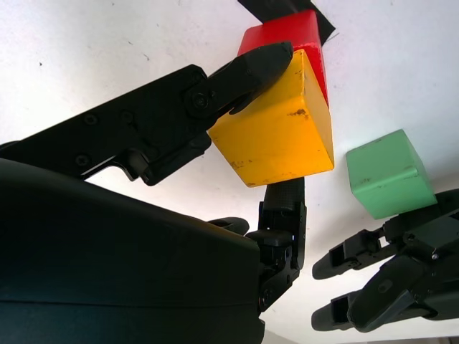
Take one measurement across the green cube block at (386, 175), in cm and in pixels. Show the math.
True size ≈ 6.6 cm
Edge pixels: (373, 140), (401, 213)
Size in the image = √((401 − 373)² + (213 − 140)²) = 78 px
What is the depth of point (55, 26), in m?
0.21
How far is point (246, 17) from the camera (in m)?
0.19
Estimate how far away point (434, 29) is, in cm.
17.4
